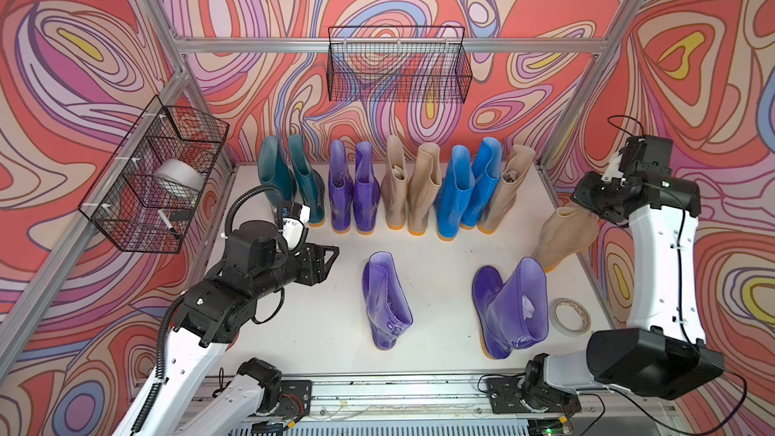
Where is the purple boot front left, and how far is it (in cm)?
(391, 313), 60.6 cm
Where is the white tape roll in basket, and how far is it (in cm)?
(175, 170), 75.6 cm
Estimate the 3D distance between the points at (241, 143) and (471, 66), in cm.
82.3
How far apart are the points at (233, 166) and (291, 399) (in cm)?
82.9
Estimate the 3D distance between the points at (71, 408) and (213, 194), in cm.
69.3
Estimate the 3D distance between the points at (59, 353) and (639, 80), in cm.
137.0
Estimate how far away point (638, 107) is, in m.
0.82
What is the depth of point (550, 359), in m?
0.65
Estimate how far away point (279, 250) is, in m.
0.61
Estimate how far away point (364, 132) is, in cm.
116.8
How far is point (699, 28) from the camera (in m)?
0.67
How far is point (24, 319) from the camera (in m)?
0.50
